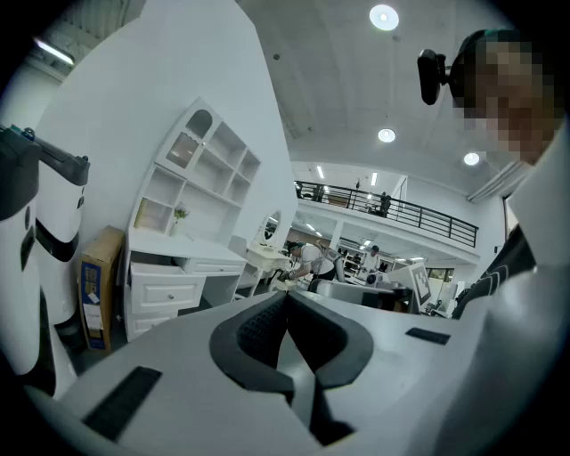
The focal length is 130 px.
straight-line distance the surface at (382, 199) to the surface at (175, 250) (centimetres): 591
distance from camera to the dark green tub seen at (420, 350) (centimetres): not in the image
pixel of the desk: (170, 268)
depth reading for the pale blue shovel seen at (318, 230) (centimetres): no pale blue shovel in this image
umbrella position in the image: not visible
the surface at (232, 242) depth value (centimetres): 187
